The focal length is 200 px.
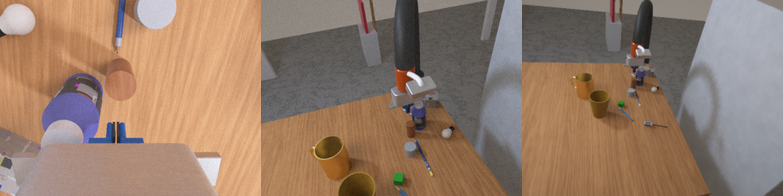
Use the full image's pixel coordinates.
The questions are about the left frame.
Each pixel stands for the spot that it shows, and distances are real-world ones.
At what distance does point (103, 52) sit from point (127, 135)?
117mm

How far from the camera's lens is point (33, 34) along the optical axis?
219 mm

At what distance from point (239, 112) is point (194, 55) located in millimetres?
101

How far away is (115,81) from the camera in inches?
7.37

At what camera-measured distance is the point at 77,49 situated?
0.230 m

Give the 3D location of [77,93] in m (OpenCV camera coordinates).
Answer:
(-0.049, -0.004, 0.181)

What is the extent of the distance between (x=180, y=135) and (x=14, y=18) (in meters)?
0.243

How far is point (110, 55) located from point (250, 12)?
0.162m

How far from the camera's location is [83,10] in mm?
214

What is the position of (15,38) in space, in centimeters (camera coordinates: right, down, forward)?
(-13.3, -6.8, 21.9)

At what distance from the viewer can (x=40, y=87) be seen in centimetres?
24.4

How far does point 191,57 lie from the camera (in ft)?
0.800

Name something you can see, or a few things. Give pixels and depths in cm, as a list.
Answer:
- cylinder [120, 80]: 18.7 cm
- pen [122, 4]: 20.8 cm
- bulb [12, 22]: 18.5 cm
- bottle [73, 111]: 16.4 cm
- box [0, 161]: 23.3 cm

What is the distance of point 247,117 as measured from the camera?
28.1 centimetres

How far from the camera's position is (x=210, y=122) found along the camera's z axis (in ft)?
0.920
